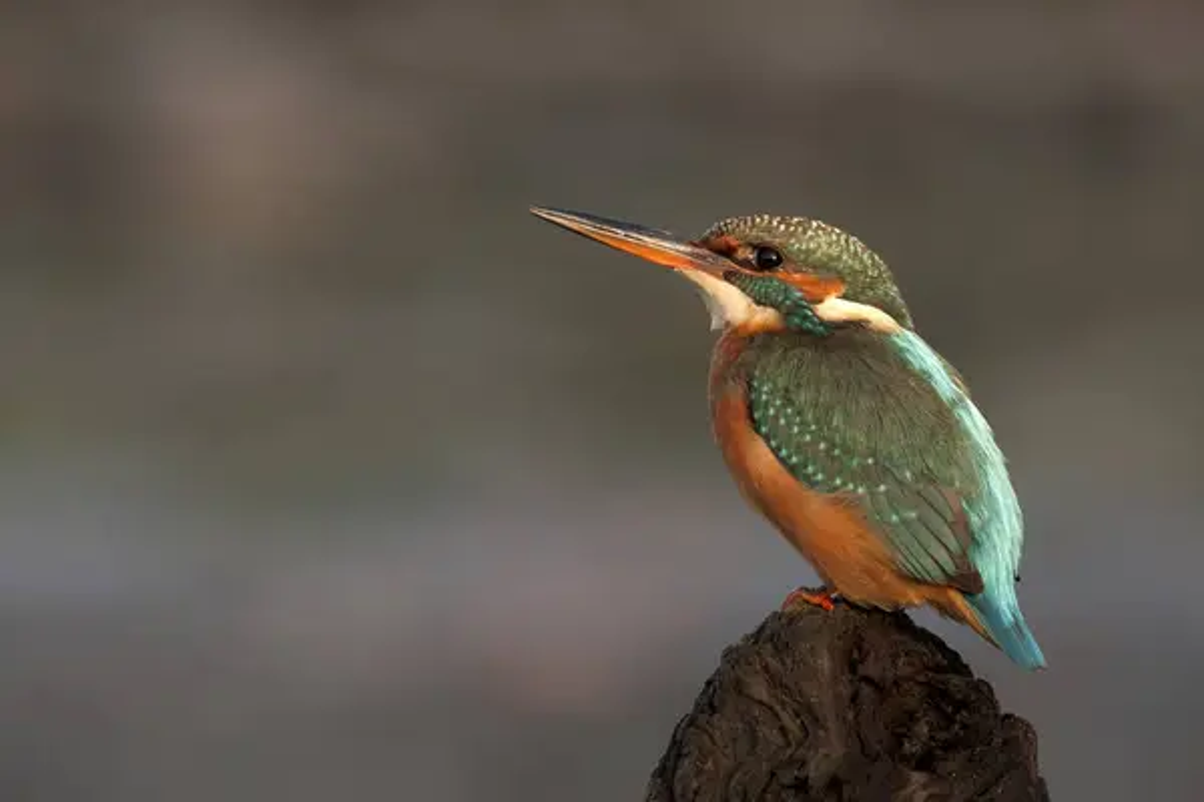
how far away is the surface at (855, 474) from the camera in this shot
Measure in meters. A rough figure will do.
I'd estimate 0.51 meters.

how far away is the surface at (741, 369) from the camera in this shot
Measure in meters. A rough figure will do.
I'd estimate 0.54 meters.

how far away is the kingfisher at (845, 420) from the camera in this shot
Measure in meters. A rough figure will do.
I'd estimate 0.51 meters.

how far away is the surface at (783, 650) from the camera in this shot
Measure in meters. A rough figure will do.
I'd estimate 0.47 meters.

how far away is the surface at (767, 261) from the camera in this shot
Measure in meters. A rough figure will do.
I'd estimate 0.54 meters.

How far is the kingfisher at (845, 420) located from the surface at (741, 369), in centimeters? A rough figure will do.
Roughly 3 centimeters in a straight line.

